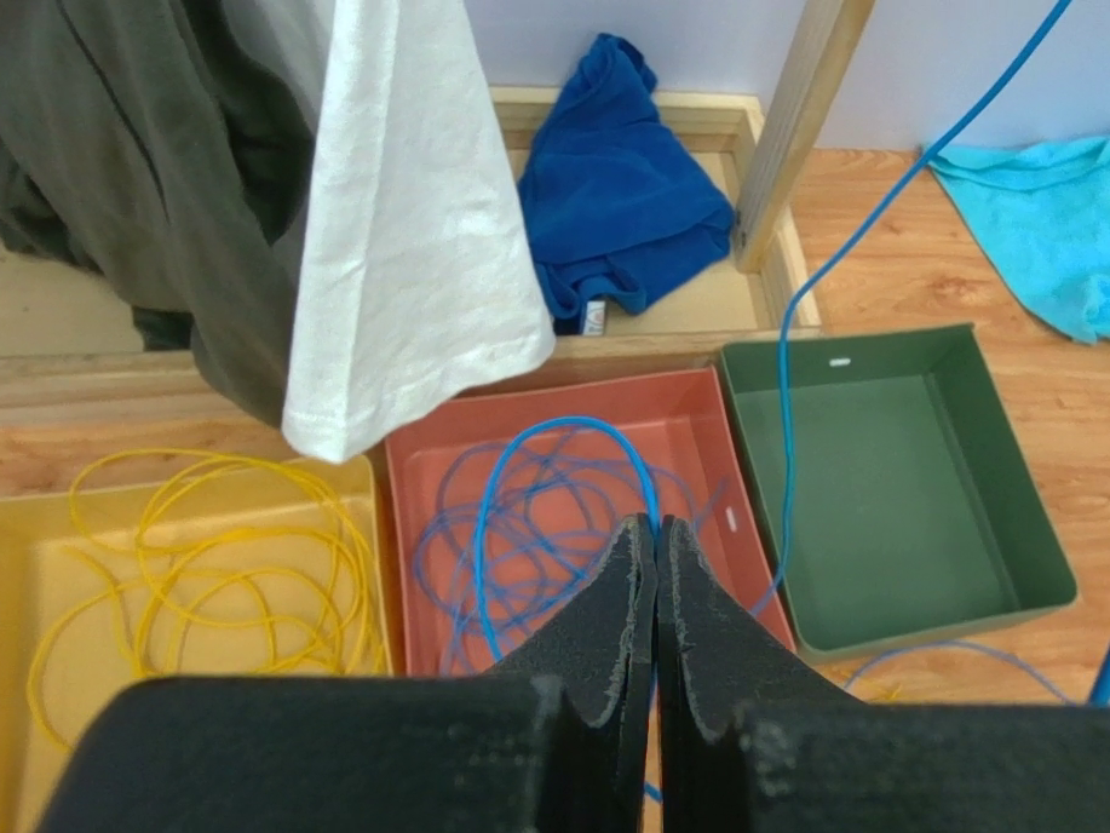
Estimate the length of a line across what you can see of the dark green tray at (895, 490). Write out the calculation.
Actual size ≈ 20.4 cm
Edge pixels: (857, 335), (940, 638)
Size in pixels = √((940 − 857)² + (638 − 335)²) = 314 px
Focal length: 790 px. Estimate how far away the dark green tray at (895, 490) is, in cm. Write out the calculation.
Depth = focal length × actual size / size in pixels = 790 × 20.4 / 314 = 51.3 cm
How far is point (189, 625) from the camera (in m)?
0.432
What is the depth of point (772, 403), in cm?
55.7
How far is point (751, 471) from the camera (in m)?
0.463
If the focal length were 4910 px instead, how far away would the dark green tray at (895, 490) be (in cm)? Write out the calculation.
Depth = focal length × actual size / size in pixels = 4910 × 20.4 / 314 = 319.0 cm
